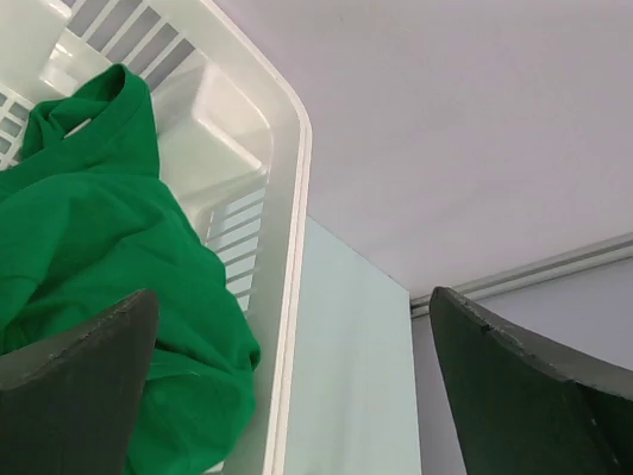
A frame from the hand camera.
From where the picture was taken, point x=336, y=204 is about 0.662 meters away.
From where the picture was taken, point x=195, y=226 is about 0.481 meters away.
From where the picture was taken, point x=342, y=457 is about 0.562 meters away.
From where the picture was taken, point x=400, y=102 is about 0.520 meters away.
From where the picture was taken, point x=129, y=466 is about 0.252 meters away.
